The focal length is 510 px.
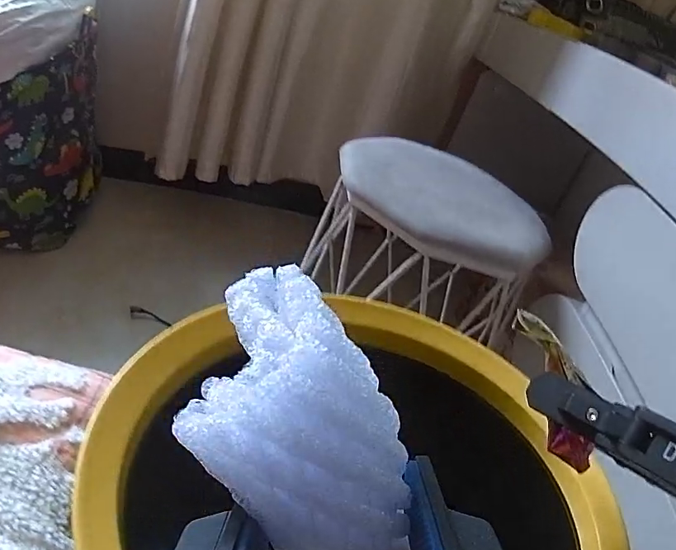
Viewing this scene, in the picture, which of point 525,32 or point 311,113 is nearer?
point 525,32

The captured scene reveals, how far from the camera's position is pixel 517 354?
751 mm

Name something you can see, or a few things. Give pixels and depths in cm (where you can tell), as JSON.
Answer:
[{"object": "yellow-rimmed bin", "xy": [103, 445], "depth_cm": 17.4}, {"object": "white foam net", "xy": [289, 445]}]

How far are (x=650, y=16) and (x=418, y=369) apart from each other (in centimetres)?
109.9

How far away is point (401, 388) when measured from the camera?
0.301 meters

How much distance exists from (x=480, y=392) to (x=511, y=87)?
1078 millimetres

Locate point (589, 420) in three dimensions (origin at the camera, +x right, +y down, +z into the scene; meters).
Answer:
(0.096, 0.052, 0.171)

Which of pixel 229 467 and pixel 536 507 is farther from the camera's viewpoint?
pixel 536 507

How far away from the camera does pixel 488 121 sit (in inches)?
47.85

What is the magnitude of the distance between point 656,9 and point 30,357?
1.506m

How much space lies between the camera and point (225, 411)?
0.093 m

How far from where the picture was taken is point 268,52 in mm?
1030

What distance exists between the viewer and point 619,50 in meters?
0.911

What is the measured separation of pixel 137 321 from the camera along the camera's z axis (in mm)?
933

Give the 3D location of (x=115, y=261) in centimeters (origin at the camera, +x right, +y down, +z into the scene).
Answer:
(-48.6, -4.3, 104.8)

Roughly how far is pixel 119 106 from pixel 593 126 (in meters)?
1.048

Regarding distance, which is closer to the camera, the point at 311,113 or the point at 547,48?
the point at 547,48

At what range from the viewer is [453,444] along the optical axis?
299 mm
